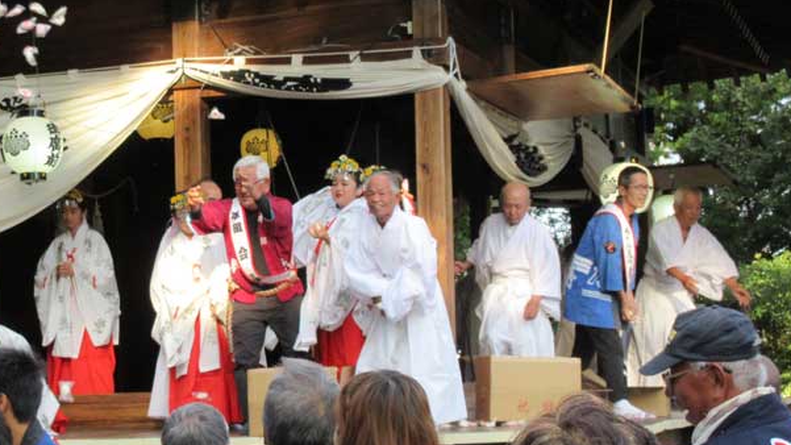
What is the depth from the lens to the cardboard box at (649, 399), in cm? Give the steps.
Edges: (629, 399), (669, 399)
Real span parallel to the image plane ≈ 25.9 cm
Span in the image = 669 − 629 = 40 px
Focal length ≈ 1490 px
Depth = focal length × real span / span in the image = 1490 × 25.9 / 40 = 964.8 cm
